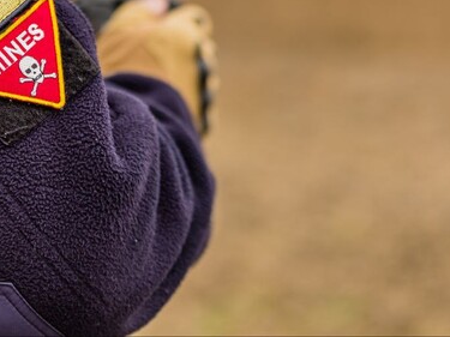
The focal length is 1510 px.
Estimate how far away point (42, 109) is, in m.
1.020
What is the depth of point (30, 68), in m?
1.022
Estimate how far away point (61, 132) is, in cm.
102.4
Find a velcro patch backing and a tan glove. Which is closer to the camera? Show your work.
Velcro patch backing: pixel (47, 89), depth ≈ 102.2 cm
Tan glove: pixel (163, 48), depth ≈ 129.5 cm
Comparison: 102.2 < 129.5
Closer to the camera: velcro patch backing
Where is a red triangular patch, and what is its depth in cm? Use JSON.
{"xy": [19, 61], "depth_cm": 102.2}
